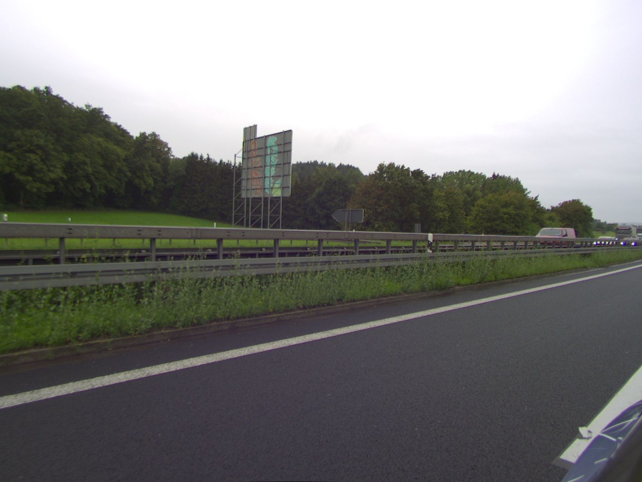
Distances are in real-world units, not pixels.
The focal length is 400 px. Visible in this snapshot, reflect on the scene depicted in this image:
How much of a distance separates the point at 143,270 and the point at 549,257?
17.9m

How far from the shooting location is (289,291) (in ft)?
24.9

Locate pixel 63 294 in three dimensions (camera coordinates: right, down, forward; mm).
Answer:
(-3282, 659, 4851)

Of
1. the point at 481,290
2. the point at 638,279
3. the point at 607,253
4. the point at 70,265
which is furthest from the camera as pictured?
the point at 607,253

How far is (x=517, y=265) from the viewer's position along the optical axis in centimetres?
1582

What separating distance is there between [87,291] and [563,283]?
46.6ft

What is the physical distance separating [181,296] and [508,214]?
243ft

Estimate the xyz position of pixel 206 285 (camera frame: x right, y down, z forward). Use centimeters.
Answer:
(-201, 75, 683)

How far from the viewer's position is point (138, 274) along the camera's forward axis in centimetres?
603

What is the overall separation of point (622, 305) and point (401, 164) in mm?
43594

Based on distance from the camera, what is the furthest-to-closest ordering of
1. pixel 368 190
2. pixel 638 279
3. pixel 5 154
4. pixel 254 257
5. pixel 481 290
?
pixel 5 154
pixel 368 190
pixel 638 279
pixel 481 290
pixel 254 257

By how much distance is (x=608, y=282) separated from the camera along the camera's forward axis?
1426 centimetres

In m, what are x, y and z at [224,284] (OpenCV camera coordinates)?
(-1.72, 0.75, 7.01)

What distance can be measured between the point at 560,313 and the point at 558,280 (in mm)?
7805

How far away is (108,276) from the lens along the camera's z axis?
18.8 feet

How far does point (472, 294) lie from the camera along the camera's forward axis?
1078 cm

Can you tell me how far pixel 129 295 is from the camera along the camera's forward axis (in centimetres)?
650

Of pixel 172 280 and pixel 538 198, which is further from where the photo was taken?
pixel 538 198

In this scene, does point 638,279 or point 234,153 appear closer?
point 638,279

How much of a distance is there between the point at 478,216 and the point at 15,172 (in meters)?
88.3

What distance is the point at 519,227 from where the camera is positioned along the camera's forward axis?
72.9 meters

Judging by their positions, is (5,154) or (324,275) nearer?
(324,275)

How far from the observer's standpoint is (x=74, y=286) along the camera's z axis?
18.2 feet
